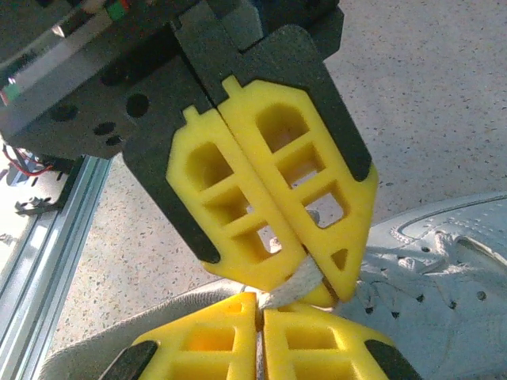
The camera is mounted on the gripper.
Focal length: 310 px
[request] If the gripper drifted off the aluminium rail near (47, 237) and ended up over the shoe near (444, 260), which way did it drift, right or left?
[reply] right
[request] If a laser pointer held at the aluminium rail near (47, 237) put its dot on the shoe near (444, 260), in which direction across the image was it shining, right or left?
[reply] right
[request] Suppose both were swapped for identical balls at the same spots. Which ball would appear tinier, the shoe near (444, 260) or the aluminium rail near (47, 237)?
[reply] the aluminium rail
